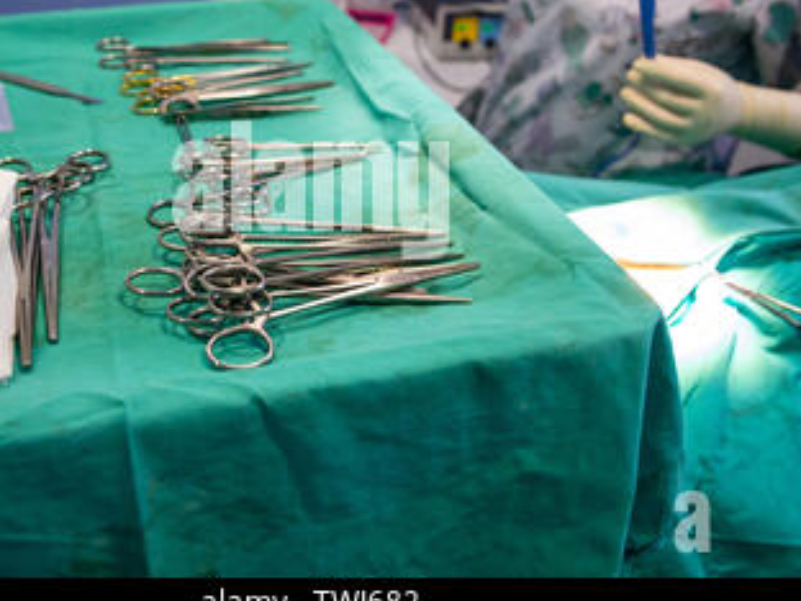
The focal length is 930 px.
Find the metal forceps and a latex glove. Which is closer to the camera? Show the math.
Metal forceps: pixel (337, 296), depth ≈ 60.6 cm
Latex glove: pixel (714, 106), depth ≈ 87.9 cm
Compare the depths: 60.6 < 87.9
Closer: metal forceps
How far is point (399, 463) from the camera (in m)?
0.568
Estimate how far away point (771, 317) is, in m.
0.757
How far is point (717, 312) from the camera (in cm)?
76.4
